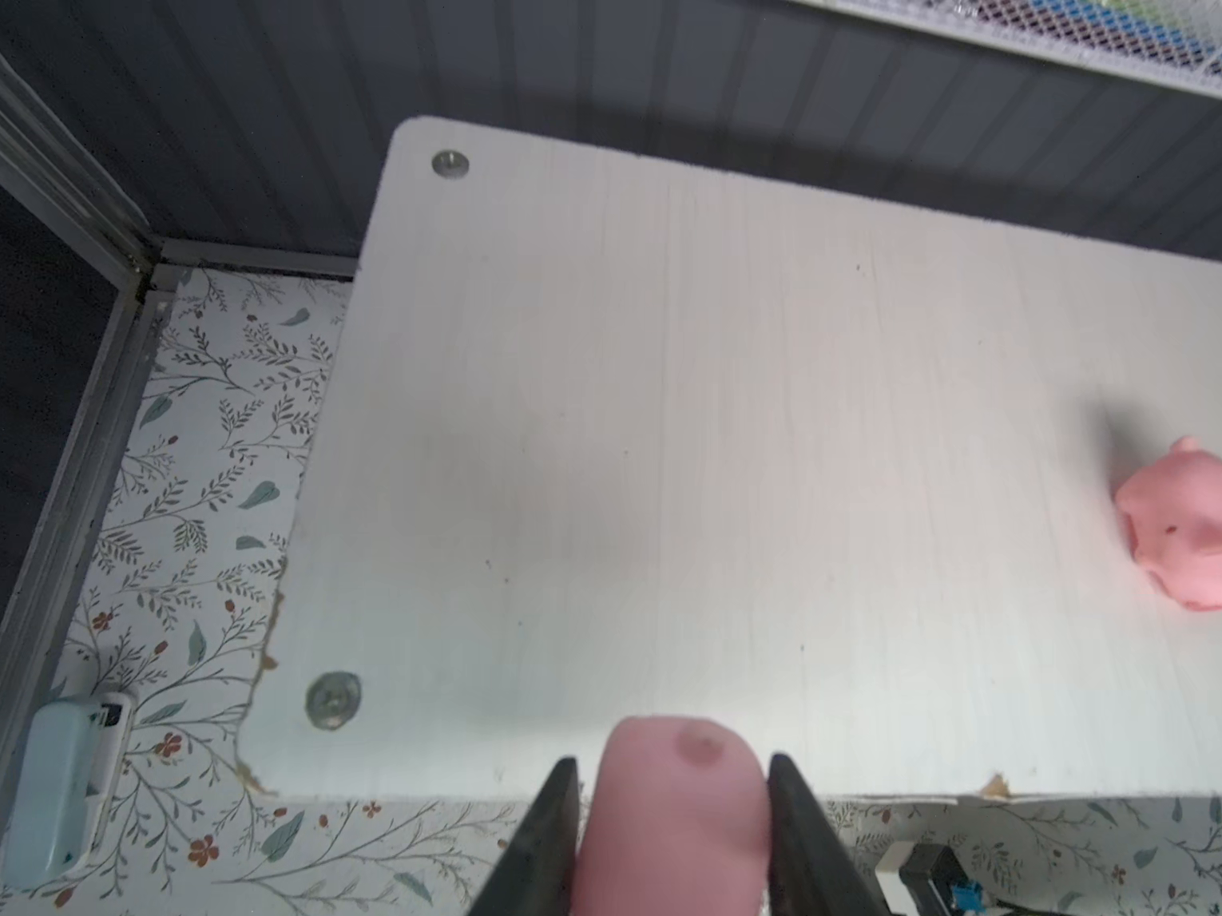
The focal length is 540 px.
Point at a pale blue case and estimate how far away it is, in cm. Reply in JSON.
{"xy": [62, 789], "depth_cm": 34.5}
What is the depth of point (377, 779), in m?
0.124
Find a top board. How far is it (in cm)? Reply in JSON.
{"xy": [733, 416], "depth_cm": 17.1}
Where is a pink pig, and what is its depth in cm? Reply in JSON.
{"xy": [672, 847], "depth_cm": 8.0}
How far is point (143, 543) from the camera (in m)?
0.435
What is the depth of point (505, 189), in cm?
18.4
